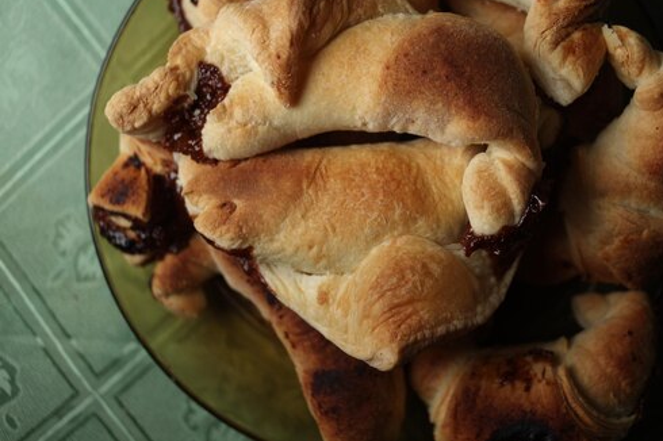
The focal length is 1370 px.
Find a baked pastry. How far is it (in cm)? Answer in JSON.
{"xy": [345, 87], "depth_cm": 38.9}
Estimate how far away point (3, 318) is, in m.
0.543
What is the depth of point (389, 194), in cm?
39.6
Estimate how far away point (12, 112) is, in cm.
54.0
